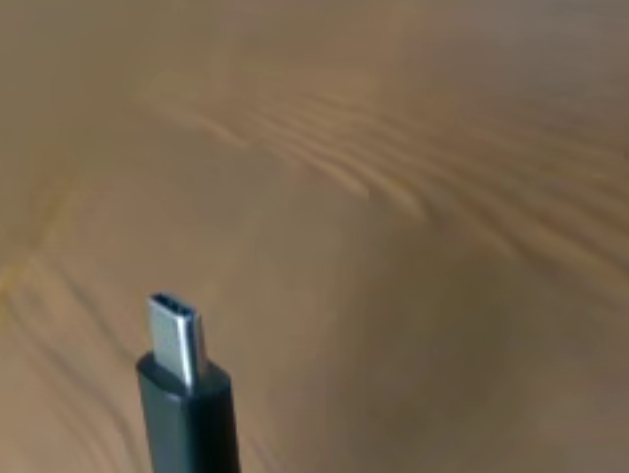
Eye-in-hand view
Q1. Where along the depth axis is pixel (x=375, y=208), counting from the camera?
A1. 56 centimeters

Q2. Where along the depth axis is pixel (x=46, y=203), counting from the camera?
A2. 90 centimeters

Q3. Where along the depth axis is pixel (x=179, y=67), counting from the camera?
A3. 86 centimeters

Q4. Where along the depth axis is pixel (x=492, y=208), counting from the camera?
A4. 50 centimeters

